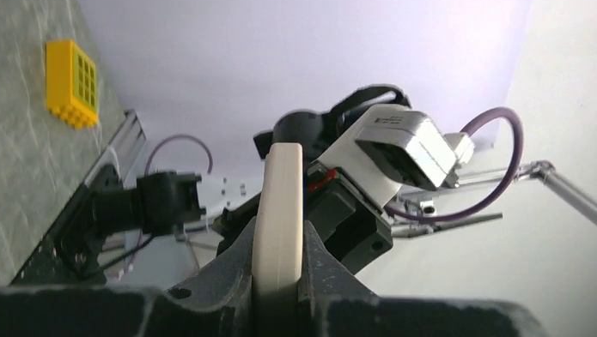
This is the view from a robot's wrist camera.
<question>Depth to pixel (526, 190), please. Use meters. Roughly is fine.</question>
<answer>1.13 m</answer>
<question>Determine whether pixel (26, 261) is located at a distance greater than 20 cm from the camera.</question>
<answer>Yes</answer>
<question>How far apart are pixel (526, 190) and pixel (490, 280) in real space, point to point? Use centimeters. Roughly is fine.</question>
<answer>41 cm</answer>
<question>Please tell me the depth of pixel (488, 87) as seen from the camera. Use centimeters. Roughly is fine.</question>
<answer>90 cm</answer>
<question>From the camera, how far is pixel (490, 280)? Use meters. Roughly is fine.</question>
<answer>1.36 m</answer>
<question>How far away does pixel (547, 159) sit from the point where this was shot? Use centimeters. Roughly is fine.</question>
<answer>109 cm</answer>
